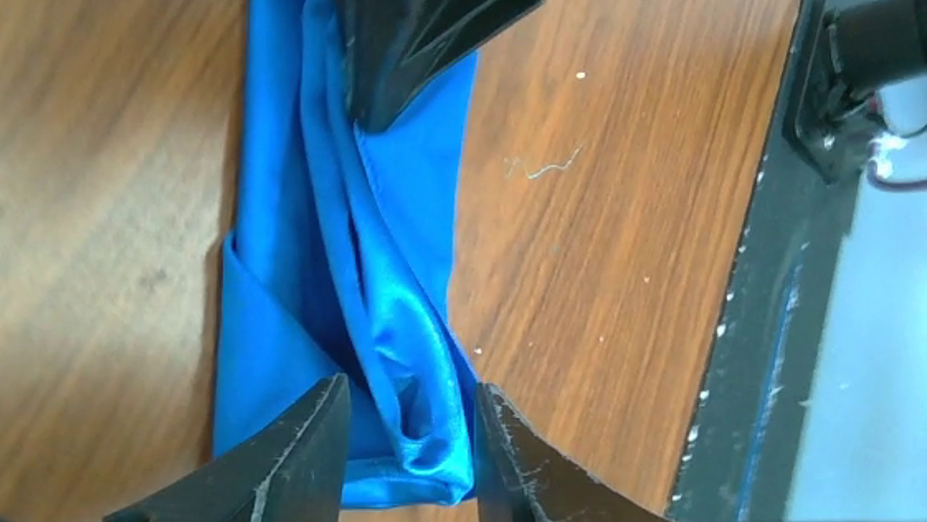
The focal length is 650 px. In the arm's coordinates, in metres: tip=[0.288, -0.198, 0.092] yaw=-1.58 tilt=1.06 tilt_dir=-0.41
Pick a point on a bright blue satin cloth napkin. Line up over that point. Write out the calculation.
Bright blue satin cloth napkin: at (341, 242)
Going straight down, the gripper lands at: (297, 382)
Gap right in the picture ≈ 0.010 m
Gap up in the picture ≈ 0.043 m
Picture right, in the arm's axes = (cos(yaw), sin(yaw)) = (cos(-1.58), sin(-1.58)) = (-0.009, -1.000)
Picture up, in the arm's axes = (-sin(yaw), cos(yaw)) = (1.000, -0.009)
Move = gap right × picture right + gap up × picture up = 0.010 × (-0.009, -1.000) + 0.043 × (1.000, -0.009) = (0.043, -0.010) m
New position = tip + move = (0.288, -0.198) + (0.043, -0.010) = (0.331, -0.208) m
Distance to move = √(0.043² + (-0.010)²) = 0.044 m
Already lined up (within 0.02 m)? 0.044 ≥ 0.02, so no
